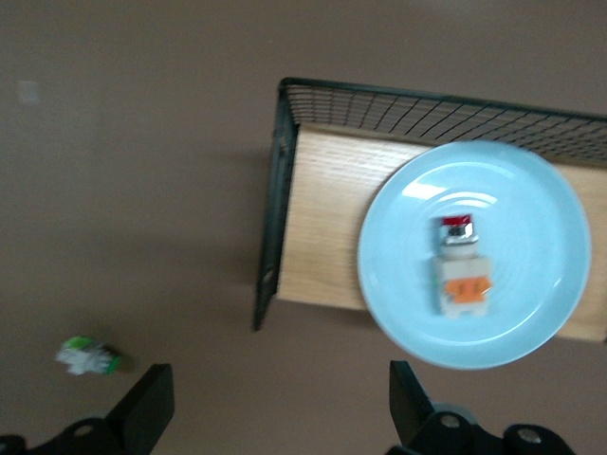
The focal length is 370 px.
(1) If the gripper moves 90 millimeters in the direction it points, is it still short of the pale blue plate near (525, 209), or not?
Solution: yes
(2) To point the jaws dead-on at the pale blue plate near (525, 209), how much should they move horizontally and vertically in the gripper frame?
Solution: 184 millimeters to the right, then 69 millimeters up
